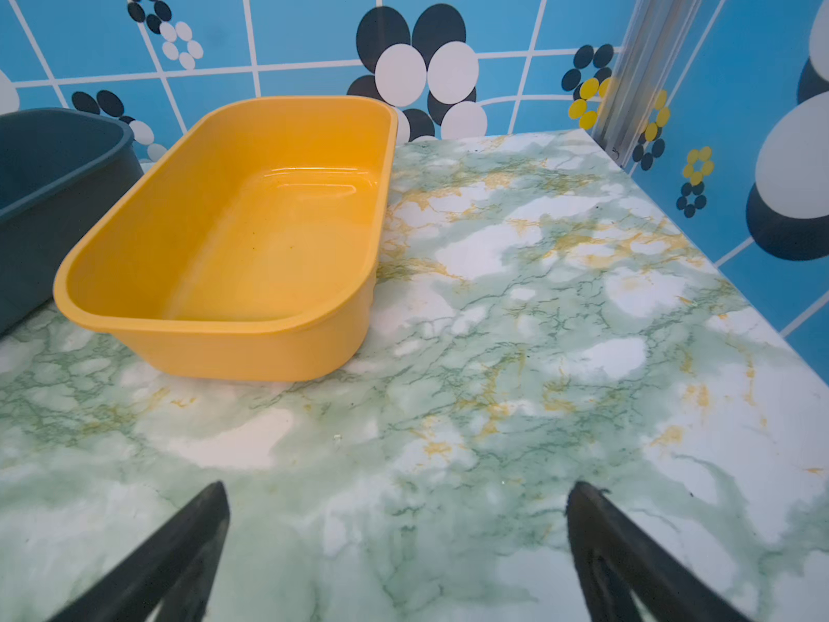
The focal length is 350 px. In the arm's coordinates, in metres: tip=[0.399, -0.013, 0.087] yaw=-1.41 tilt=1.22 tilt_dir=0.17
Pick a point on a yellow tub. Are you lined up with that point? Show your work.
Yellow tub: pixel (222, 270)
Going straight down, the gripper lands at: (394, 557)
Error right in the picture: about -0.129 m
Error up in the picture: about 0.169 m
Picture right, in the arm's axes = (cos(yaw), sin(yaw)) = (cos(-1.41), sin(-1.41)) = (0.160, -0.987)
Picture up, in the arm's axes = (-sin(yaw), cos(yaw)) = (0.987, 0.160)
Move = error right * picture right + error up * picture up = -0.129 * (0.160, -0.987) + 0.169 * (0.987, 0.160) = (0.146, 0.154) m
Target = tip + move = (0.399, -0.013) + (0.146, 0.154) = (0.545, 0.141) m
Distance to move = sqrt(0.146^2 + 0.154^2) = 0.212 m
Lined up (within 0.02 m)? 0.212 >= 0.02, so no
